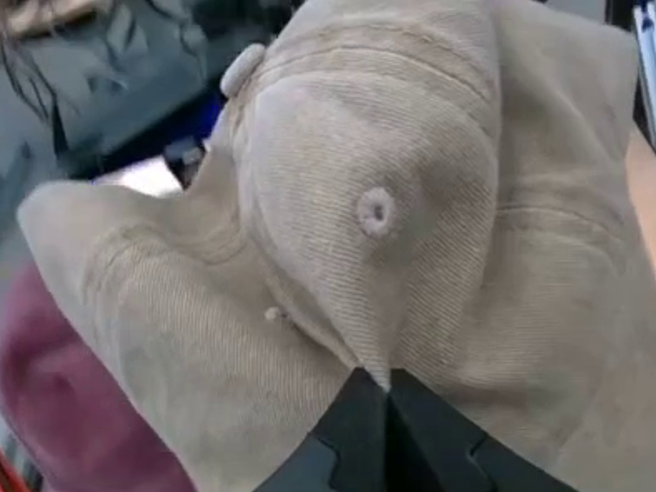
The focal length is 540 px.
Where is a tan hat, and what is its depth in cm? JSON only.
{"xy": [400, 229], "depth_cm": 11.4}
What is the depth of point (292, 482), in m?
0.062
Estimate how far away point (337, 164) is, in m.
0.113
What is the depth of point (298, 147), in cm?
11.9
